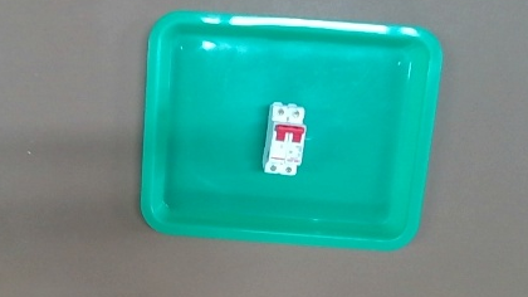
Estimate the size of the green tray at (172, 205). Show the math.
True size ≈ 32.9 cm
Edge pixels: (145, 121), (430, 140)
Apparent size = √((430 - 145)² + (140 - 121)²) = 286 px
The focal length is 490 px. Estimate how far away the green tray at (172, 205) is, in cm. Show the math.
Depth = focal length × true size / apparent size = 490 × 32.9 / 286 = 56.4 cm
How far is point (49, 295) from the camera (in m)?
0.641
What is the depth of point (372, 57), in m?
0.567
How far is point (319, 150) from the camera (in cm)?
59.0
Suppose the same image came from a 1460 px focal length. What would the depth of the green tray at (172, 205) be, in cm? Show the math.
Depth = focal length × true size / apparent size = 1460 × 32.9 / 286 = 168.0 cm
